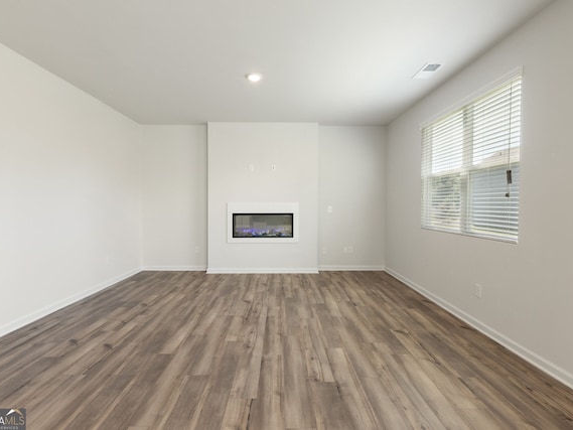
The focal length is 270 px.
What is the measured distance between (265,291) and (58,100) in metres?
3.43

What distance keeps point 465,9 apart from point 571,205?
1.57 meters

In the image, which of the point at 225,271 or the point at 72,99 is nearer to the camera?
the point at 72,99

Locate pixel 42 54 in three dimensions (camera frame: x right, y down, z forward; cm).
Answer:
(-237, -156, 263)

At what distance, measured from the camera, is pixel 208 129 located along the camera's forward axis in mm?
4854

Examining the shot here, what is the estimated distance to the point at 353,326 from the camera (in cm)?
270

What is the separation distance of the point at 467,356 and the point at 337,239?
10.3 ft

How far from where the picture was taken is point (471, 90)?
278 cm

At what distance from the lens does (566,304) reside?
1840 millimetres

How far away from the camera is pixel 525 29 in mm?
2180

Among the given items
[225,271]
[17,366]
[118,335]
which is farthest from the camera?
[225,271]

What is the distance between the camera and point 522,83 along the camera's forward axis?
2212mm

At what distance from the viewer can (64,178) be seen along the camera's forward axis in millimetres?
3240

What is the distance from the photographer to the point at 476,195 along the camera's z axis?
9.10 ft

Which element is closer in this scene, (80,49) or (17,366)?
(17,366)

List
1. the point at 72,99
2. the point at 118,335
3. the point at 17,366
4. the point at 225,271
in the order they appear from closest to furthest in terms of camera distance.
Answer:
the point at 17,366 → the point at 118,335 → the point at 72,99 → the point at 225,271

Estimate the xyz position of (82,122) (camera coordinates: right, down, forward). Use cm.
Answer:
(-267, -121, 354)

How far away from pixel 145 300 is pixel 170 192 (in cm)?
227

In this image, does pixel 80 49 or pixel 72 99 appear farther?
pixel 72 99

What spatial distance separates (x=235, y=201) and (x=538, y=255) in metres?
4.06

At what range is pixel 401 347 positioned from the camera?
7.51 ft

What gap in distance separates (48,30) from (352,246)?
4.86m

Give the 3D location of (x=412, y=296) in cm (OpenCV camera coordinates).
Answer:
(168, 109, 366)
